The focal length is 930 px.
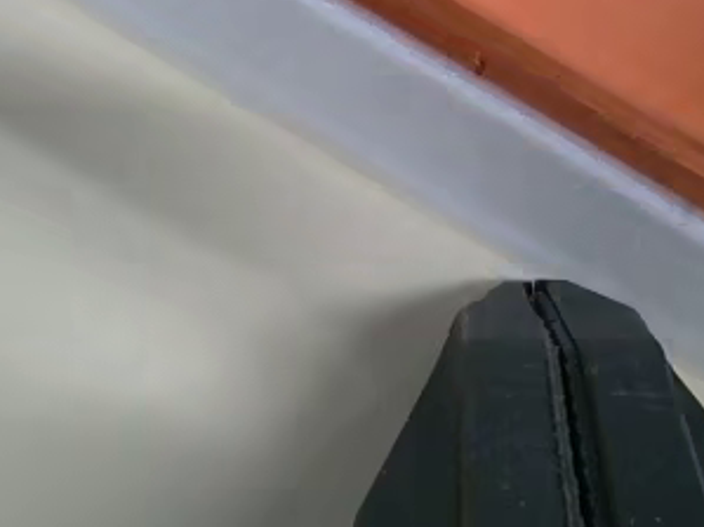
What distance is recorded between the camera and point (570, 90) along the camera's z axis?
0.09 m

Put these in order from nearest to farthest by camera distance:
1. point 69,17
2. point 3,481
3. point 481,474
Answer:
point 481,474 → point 3,481 → point 69,17

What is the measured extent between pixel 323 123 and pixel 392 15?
15mm

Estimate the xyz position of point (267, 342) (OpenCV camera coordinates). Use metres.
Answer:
(-0.008, 0.008, 0.093)

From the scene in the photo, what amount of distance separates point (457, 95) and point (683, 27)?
0.099 ft

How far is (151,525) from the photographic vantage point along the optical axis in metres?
0.08

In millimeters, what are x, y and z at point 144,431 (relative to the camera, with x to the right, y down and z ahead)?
(-18, 15, 86)

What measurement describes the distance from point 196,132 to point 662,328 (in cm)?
5.5

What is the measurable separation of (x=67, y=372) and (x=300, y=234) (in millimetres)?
27

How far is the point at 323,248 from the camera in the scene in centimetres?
9.9

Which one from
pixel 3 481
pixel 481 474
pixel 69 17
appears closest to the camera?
pixel 481 474

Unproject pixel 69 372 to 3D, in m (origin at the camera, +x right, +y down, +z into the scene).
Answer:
(-0.025, 0.010, 0.088)

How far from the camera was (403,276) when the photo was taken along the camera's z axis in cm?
10.0

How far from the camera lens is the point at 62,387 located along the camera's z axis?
3.42 inches

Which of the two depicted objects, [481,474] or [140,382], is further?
[140,382]

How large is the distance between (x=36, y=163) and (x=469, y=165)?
44 mm

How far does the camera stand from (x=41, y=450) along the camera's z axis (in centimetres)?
8.4

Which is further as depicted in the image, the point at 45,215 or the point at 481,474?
the point at 45,215

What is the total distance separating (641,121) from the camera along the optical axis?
0.09 meters

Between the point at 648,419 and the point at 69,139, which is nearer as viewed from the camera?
the point at 648,419

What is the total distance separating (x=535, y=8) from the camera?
96 mm

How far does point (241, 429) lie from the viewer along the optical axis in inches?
3.48
